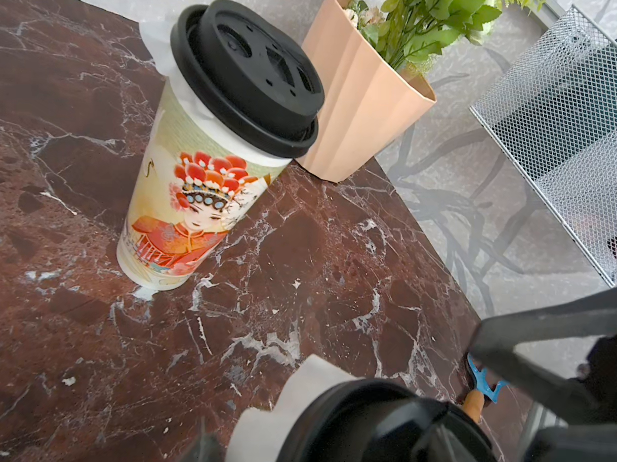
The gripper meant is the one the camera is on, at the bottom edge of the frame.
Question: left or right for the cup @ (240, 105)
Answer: Left

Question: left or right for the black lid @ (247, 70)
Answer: Left

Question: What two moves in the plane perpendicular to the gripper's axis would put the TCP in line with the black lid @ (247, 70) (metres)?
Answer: Left by 0.034 m, then up by 0.089 m

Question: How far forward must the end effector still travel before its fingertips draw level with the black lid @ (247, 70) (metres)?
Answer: Around 0.117 m

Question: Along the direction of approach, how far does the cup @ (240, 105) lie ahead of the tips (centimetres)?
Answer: Around 11.5 cm

